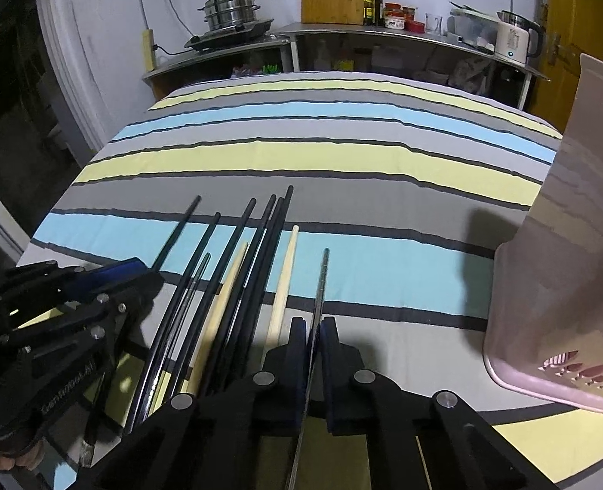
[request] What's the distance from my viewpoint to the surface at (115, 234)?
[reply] Approximately 18.8 centimetres.
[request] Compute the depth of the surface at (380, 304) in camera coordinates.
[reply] Close to 12.8 centimetres.
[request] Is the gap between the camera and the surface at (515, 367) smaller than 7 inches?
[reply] yep
